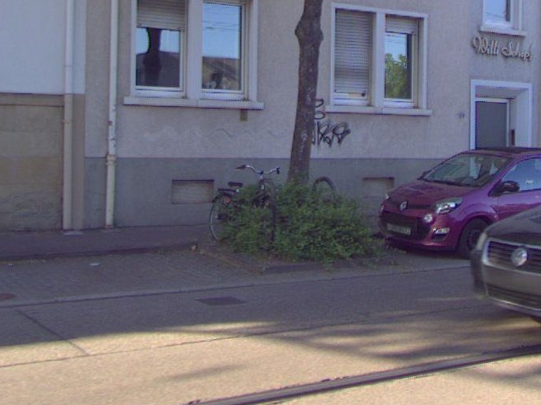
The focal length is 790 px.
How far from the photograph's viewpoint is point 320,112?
13973 mm

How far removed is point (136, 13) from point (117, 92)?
128 centimetres

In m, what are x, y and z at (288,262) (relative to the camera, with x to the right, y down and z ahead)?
(0.21, 0.67, 9.57)

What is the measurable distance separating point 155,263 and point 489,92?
9876 millimetres

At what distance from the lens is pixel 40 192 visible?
1150 centimetres

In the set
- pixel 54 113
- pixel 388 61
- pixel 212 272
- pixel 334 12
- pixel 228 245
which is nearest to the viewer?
pixel 212 272

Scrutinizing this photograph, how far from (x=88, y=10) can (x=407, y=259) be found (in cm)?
581

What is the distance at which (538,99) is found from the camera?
17104mm

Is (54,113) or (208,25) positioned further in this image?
(208,25)

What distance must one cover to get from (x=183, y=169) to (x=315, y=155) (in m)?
2.59

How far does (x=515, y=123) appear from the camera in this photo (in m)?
17.1

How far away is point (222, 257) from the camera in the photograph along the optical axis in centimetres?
982

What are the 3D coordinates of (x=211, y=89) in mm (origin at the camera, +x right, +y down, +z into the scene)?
(-990, -1804, 13004)

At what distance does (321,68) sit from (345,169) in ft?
5.99

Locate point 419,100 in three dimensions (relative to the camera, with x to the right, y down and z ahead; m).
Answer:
(2.86, -1.89, 15.18)

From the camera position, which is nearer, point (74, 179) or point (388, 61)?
point (74, 179)

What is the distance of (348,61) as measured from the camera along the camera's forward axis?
14428 mm

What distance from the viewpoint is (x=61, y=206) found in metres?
11.6

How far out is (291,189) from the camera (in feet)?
34.4

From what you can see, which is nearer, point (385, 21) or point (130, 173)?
point (130, 173)

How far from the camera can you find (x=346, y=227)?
10229 mm

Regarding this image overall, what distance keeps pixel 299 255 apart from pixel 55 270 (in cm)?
289

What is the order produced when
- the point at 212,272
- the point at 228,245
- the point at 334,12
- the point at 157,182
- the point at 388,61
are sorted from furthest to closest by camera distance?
the point at 388,61 > the point at 334,12 > the point at 157,182 > the point at 228,245 > the point at 212,272
